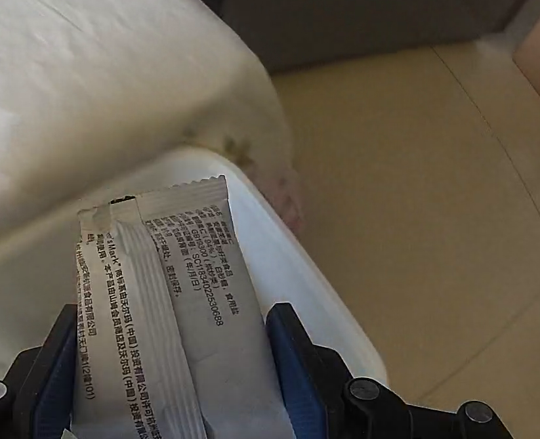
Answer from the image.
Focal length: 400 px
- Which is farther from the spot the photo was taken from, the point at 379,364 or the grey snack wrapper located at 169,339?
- The point at 379,364
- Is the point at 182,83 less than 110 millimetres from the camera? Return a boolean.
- False
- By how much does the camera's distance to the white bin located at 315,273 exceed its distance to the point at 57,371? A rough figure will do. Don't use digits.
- One hundred sixty-three millimetres
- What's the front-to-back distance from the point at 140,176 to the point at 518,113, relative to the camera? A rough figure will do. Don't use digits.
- Five hundred fifty-one millimetres
